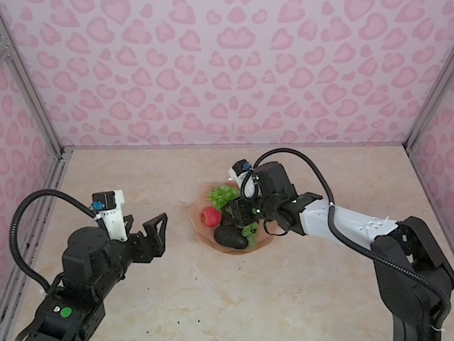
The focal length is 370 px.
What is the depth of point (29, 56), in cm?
101.4
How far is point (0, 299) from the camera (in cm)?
95.9
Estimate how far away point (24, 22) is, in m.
0.94
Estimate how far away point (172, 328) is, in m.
0.86
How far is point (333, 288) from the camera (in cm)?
92.6
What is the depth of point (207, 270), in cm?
95.6
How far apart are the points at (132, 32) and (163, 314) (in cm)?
71.8
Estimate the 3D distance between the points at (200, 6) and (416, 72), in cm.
64.5
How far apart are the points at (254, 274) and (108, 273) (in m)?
0.46
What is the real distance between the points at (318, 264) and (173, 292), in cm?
38.1
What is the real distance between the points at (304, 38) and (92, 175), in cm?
74.9
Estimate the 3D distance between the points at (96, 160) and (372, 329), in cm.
92.7
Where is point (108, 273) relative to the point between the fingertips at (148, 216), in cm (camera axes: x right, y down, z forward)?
-3.1, 7.0, -17.4
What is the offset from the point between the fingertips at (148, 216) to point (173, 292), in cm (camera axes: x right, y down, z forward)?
3.3, 20.5, 16.9
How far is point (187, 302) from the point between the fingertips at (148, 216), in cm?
27.9
